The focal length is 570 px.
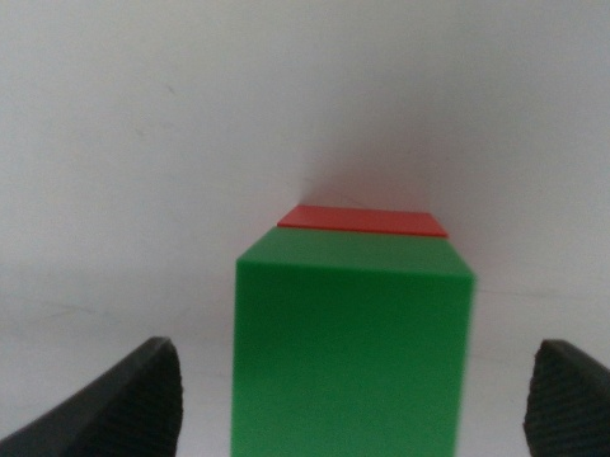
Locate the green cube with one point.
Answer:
[352, 342]

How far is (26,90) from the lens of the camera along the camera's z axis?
0.21 m

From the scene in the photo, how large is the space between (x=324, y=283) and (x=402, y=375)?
0.03 meters

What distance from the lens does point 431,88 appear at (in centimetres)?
19.8

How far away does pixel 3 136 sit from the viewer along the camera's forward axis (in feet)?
0.70

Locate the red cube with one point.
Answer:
(360,222)

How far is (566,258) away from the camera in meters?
0.20

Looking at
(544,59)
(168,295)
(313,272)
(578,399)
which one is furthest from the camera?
(168,295)

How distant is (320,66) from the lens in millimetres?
201

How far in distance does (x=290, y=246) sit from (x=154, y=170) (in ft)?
0.29

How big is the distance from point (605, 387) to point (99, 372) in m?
0.19

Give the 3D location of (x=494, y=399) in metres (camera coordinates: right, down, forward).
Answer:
(0.071, 0.063, 0.213)

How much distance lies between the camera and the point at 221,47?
0.20m

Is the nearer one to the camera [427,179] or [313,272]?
[313,272]

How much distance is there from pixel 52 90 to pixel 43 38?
1.8 centimetres

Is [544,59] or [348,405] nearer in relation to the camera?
[348,405]

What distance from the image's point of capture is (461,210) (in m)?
0.20

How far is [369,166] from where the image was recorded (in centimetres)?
20.5

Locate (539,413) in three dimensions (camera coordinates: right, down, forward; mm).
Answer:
(45, 36, 110)
